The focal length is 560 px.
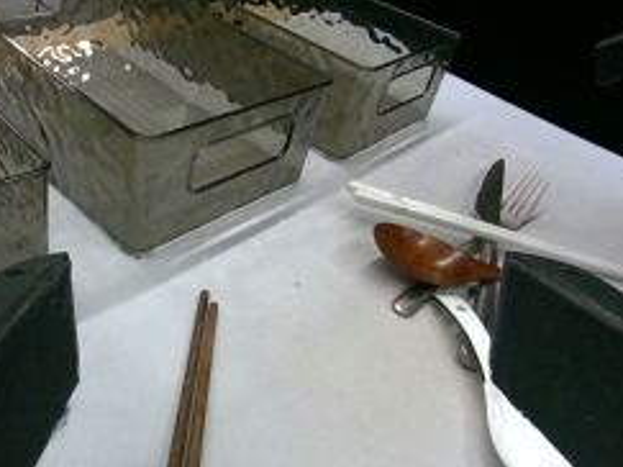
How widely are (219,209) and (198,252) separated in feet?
0.108

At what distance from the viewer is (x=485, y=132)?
0.538 metres

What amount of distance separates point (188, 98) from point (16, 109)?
0.498ft

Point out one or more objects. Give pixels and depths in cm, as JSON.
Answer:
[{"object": "brown chopsticks", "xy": [188, 419], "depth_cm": 23.1}]

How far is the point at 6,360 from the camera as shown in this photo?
0.068 m

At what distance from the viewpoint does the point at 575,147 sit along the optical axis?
55.8cm

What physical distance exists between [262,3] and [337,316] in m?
0.412

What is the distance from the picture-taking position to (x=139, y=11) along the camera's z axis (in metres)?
0.449

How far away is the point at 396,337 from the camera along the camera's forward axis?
0.306m

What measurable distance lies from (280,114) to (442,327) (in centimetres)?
15.2

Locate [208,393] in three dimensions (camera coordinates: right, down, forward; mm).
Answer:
(-47, 72, 246)

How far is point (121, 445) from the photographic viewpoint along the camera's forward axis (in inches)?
8.49

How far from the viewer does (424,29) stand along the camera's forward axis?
50.3 centimetres

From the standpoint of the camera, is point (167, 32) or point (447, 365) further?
point (167, 32)

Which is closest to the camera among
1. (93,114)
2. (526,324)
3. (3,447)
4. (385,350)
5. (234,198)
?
(3,447)

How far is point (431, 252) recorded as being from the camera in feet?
1.093

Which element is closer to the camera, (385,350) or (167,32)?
(385,350)

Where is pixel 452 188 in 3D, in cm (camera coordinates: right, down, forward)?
(10.6, -3.4, 44.3)
